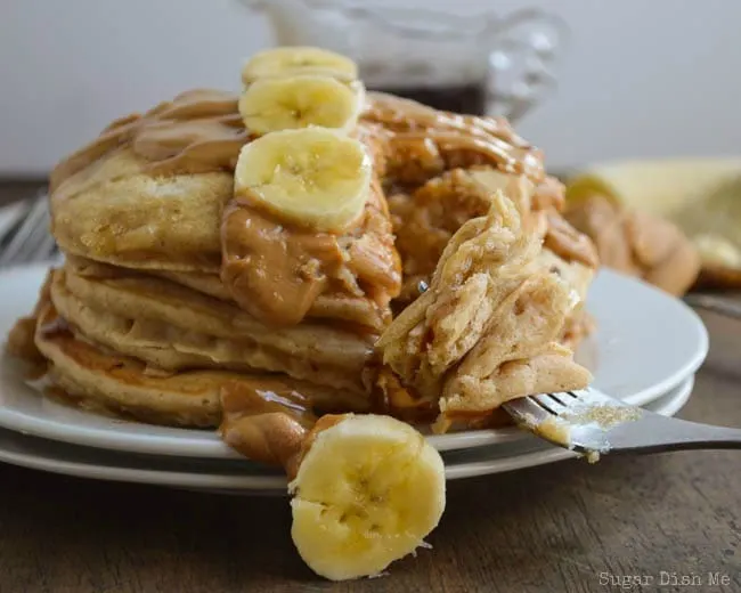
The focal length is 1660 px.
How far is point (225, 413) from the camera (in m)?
0.373
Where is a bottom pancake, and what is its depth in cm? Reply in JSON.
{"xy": [156, 386], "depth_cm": 38.5}
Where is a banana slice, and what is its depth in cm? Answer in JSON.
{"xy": [365, 496], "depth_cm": 35.0}
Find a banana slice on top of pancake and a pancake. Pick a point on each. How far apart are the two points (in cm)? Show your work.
Banana slice on top of pancake: at (306, 177), depth ≈ 38.3 cm
Pancake: at (211, 227), depth ≈ 38.3 cm
Difference in the image plane ≈ 2.5 cm
Depth difference = 38.3 − 38.3 = 0.0 cm
Total distance = √(difference in the image plane² + depth difference²) = √(2.5² + 0.0²) = 2.5 cm
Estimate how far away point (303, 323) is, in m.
0.384
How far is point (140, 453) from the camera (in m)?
0.370
